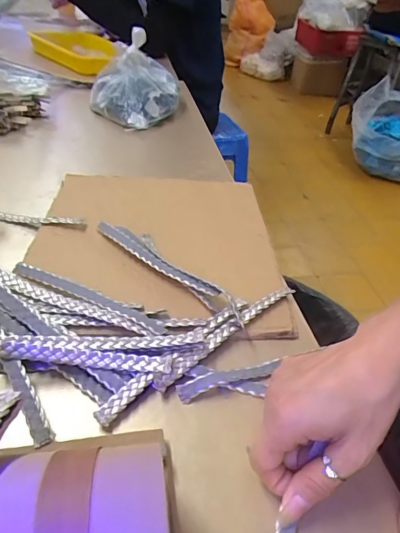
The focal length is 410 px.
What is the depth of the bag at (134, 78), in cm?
74.5
